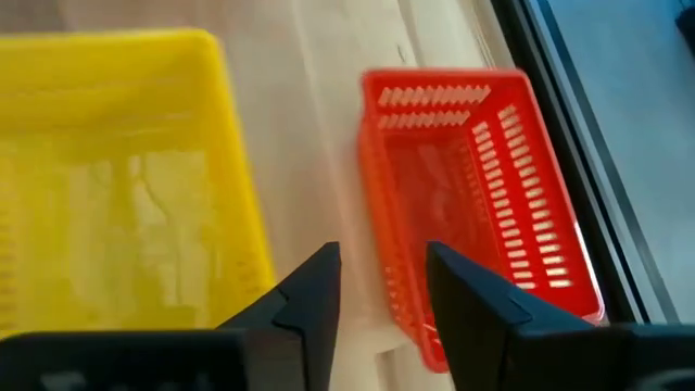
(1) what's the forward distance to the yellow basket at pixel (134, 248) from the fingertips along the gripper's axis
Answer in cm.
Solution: Roughly 6.5 centimetres
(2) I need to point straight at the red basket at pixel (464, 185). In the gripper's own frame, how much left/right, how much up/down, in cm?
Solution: 6.9 centimetres to the right, then 2.6 centimetres down
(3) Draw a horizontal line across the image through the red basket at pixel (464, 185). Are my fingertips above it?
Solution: No
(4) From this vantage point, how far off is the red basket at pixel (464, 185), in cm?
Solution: Roughly 25.4 centimetres
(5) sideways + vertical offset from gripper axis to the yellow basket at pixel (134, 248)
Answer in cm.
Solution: 12.5 centimetres to the left, then 3.3 centimetres down
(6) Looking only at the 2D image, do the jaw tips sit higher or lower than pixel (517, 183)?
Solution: Lower
